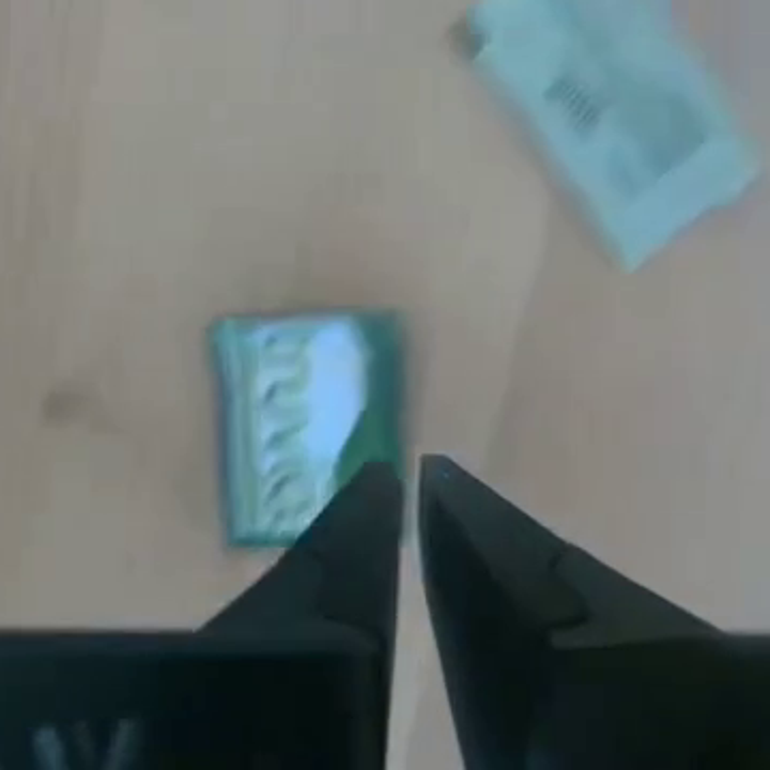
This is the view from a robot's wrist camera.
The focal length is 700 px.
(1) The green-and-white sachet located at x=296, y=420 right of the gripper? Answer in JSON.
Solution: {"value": false}
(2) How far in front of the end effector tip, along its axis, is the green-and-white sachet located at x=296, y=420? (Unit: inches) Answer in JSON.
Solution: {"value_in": 1.4}
